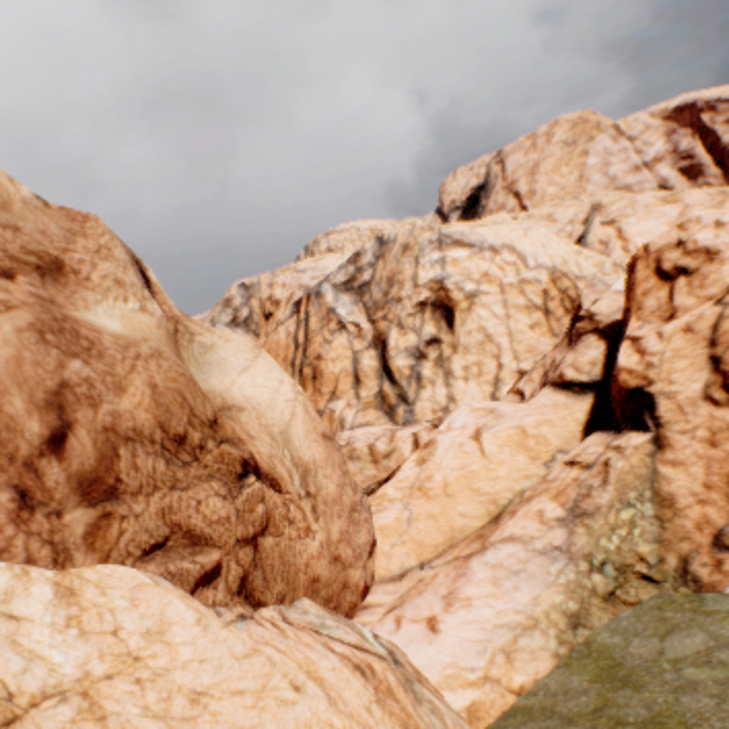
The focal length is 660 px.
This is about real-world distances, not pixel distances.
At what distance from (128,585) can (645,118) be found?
88.6 meters

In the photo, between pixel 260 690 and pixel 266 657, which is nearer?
pixel 260 690

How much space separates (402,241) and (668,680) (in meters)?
28.6

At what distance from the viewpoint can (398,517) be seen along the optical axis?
61.1 ft

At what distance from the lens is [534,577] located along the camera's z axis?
14793mm

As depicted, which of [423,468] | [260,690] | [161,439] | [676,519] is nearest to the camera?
[260,690]

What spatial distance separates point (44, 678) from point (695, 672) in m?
10.8

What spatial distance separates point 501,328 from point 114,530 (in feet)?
84.2

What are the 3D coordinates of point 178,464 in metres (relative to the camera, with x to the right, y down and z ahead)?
(-3.11, 1.72, 10.82)

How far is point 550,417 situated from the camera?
67.4ft

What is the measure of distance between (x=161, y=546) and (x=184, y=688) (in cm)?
270

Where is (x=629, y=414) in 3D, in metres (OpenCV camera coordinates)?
(6.91, 1.43, 17.34)

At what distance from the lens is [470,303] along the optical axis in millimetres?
33004

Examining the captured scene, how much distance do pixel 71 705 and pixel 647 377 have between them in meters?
14.9

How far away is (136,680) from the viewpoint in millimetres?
7347

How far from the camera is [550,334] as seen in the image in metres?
32.4

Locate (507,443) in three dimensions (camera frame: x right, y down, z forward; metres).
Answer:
(4.31, 2.49, 19.77)

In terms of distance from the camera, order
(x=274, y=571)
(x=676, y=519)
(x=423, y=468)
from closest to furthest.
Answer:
(x=274, y=571)
(x=676, y=519)
(x=423, y=468)

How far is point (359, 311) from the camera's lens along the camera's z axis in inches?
1472

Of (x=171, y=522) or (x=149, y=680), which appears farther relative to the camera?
(x=171, y=522)

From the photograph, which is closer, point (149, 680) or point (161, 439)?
point (149, 680)

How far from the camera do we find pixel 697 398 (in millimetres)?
15702

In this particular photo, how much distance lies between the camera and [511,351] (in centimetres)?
3217
